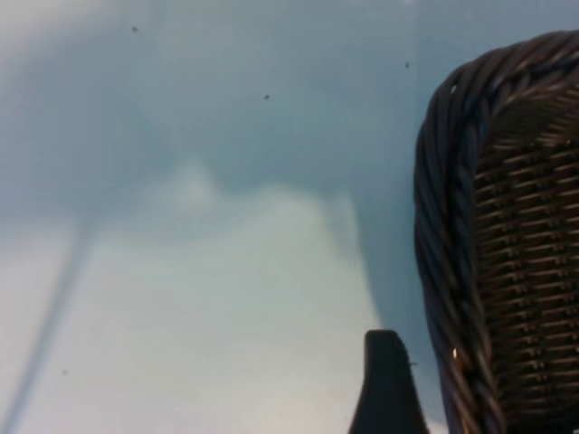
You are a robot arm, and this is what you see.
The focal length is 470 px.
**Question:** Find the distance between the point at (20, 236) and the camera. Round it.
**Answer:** 0.20 m

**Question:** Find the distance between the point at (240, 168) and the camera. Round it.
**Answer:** 0.20 m

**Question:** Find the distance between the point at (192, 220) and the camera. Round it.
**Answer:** 0.20 m

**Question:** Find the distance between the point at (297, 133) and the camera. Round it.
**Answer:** 0.21 m

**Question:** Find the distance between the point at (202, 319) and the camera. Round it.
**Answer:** 0.21 m

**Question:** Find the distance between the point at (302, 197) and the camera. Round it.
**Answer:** 0.21 m

